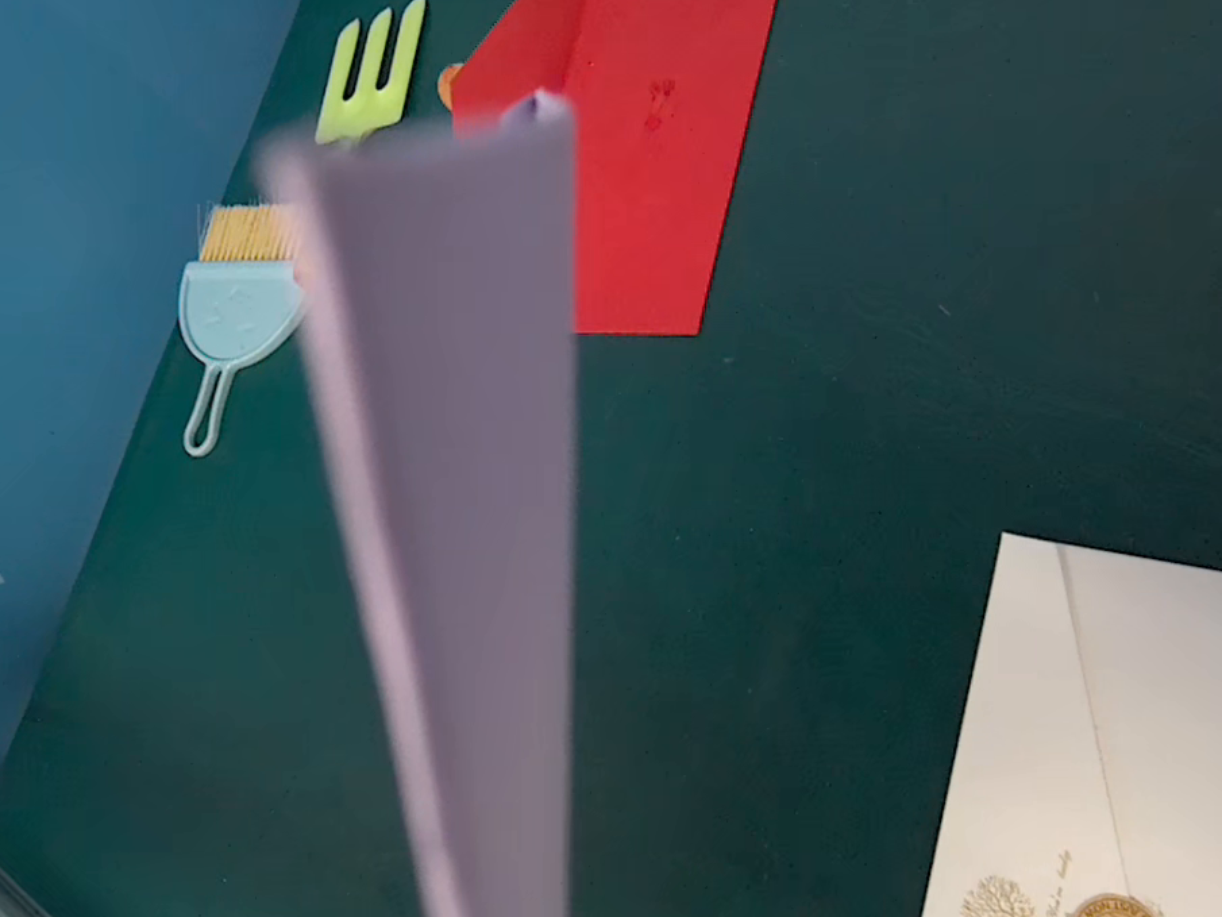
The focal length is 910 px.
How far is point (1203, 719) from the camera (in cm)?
28.5
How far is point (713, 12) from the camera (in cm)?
45.3
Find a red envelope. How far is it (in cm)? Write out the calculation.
Position in the image: (640, 20)
Opposite edges: (472, 56), (747, 121)
Span in pixels = √((747 − 472)² + (121 − 56)²) = 283 px
True span ≈ 14.5 cm
Distance = focal length × true span ÷ span in pixels = 910 × 14.5 ÷ 283 = 46.6 cm
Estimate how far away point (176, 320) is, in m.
0.63
